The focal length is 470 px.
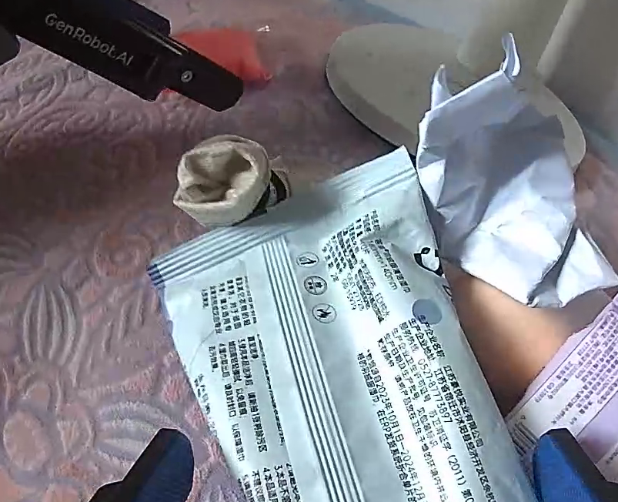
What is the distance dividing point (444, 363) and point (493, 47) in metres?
0.215

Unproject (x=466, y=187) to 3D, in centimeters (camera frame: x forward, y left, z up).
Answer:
(13.0, -4.5, 1.9)

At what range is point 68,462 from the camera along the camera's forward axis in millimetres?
122

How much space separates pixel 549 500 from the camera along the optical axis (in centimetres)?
8.3

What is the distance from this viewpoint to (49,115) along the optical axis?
22.3 centimetres

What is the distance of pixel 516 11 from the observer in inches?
8.80

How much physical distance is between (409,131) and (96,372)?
16.7 centimetres

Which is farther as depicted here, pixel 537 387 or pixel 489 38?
pixel 489 38

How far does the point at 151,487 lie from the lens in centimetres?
8.4

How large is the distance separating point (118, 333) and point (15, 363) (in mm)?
41

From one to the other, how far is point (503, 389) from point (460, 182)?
0.059 metres

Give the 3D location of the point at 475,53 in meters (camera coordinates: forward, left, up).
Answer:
(0.254, -0.095, 0.120)

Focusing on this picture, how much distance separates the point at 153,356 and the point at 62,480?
51mm

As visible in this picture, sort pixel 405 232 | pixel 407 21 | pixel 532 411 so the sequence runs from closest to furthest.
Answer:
pixel 532 411, pixel 405 232, pixel 407 21

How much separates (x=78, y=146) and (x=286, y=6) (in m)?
0.208

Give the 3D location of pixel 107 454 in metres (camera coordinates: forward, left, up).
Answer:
(0.125, 0.062, -0.059)

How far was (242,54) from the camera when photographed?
0.256m

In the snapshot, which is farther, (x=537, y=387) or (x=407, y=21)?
(x=407, y=21)

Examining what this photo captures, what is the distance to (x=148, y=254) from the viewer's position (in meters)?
0.172

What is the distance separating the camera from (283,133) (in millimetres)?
224

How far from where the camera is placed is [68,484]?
11.7 centimetres

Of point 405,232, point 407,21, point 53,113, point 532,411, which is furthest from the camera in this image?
point 407,21

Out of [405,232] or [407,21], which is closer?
[405,232]
